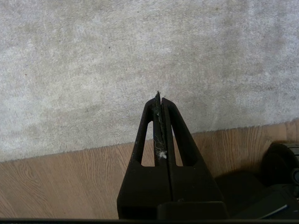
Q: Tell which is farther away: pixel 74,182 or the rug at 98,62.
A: Pixel 74,182.
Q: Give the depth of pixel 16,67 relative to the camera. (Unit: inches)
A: 17.0 inches.
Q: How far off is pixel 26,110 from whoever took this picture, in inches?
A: 18.8 inches.
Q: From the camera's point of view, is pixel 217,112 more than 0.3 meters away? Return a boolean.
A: True
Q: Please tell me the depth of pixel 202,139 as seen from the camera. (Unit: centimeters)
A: 52.1 centimeters.
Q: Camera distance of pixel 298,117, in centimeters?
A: 48.3 centimeters.
